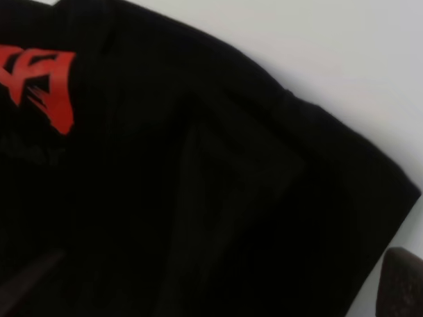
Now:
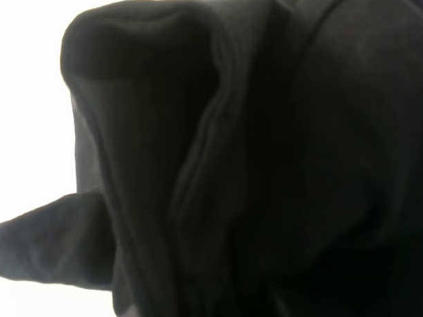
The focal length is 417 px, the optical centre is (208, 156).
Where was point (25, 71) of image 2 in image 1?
out of view
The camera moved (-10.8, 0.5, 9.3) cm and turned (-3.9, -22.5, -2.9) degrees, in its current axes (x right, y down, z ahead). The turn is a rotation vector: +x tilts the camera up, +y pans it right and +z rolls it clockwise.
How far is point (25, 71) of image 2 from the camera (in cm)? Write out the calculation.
Same point in image 1: out of view, so can't triangulate
Depth by eye ≈ 27.0 cm
